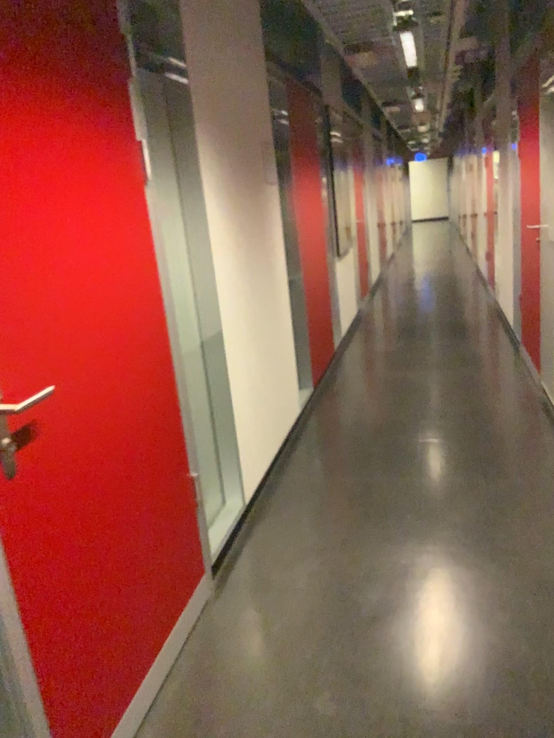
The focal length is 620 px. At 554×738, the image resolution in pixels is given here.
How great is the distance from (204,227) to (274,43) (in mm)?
1836

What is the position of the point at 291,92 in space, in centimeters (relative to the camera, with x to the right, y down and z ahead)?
(10, -175, 404)

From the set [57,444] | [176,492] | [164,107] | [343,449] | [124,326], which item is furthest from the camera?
[343,449]

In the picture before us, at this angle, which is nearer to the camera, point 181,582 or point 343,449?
point 181,582

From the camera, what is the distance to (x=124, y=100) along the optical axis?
1.87 metres

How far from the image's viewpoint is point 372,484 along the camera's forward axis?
120 inches

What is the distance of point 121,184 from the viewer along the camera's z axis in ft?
5.99

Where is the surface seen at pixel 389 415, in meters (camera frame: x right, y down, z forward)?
(0.72, 0.34, 3.92)

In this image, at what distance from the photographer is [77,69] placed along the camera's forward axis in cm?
162

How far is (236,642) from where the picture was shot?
2.06 metres

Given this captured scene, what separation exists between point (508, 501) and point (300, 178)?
2.63 m

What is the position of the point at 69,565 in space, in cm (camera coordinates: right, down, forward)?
(-49, 49, 148)

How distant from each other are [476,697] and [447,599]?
436 millimetres

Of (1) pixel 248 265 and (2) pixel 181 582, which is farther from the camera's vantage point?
(1) pixel 248 265

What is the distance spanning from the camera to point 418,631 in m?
2.02

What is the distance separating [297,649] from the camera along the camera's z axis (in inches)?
78.8

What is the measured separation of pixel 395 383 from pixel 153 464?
284cm

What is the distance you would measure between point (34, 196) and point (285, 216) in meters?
2.67

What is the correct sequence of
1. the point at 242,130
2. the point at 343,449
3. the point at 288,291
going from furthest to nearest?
1. the point at 288,291
2. the point at 343,449
3. the point at 242,130

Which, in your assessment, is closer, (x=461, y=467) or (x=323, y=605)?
(x=323, y=605)

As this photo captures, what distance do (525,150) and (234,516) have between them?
130 inches

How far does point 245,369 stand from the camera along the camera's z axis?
295 centimetres

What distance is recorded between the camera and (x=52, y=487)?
142 cm
